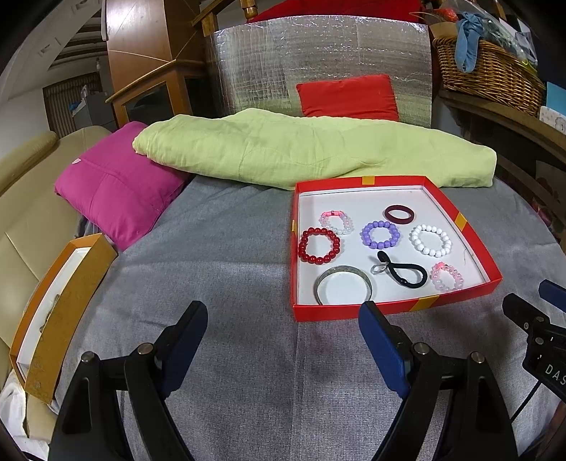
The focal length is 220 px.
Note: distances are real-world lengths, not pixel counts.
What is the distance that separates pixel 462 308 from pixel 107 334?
466mm

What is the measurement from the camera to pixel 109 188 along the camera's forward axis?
381 mm

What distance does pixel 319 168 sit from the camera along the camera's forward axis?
41.9 centimetres

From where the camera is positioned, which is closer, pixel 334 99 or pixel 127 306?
pixel 127 306

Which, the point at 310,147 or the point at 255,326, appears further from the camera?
the point at 310,147

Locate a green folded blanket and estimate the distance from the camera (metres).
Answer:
(310,149), 0.428 metres

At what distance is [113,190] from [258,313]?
42.9 centimetres

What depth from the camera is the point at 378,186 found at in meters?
0.388

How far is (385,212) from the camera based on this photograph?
32.5 centimetres

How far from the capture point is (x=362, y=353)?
0.174 meters

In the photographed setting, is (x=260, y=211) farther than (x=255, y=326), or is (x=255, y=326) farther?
(x=260, y=211)

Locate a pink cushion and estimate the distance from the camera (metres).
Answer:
[117, 185], 0.391 metres

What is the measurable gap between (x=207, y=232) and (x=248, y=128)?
12.46 inches

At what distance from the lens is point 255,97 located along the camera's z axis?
0.889 metres

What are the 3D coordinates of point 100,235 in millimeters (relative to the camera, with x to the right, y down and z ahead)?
(-361, 4, 325)

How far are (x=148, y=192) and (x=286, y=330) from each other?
42.4 cm

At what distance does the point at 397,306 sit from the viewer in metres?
0.186

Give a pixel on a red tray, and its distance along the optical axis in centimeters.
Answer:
(457,221), 26.7 centimeters

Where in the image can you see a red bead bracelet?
(319, 246)

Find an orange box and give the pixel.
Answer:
[63,310]

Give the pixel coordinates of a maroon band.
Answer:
(399, 214)

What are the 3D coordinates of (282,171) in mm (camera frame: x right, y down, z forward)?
(0, -114, 419)

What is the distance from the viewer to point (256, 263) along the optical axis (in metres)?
0.291
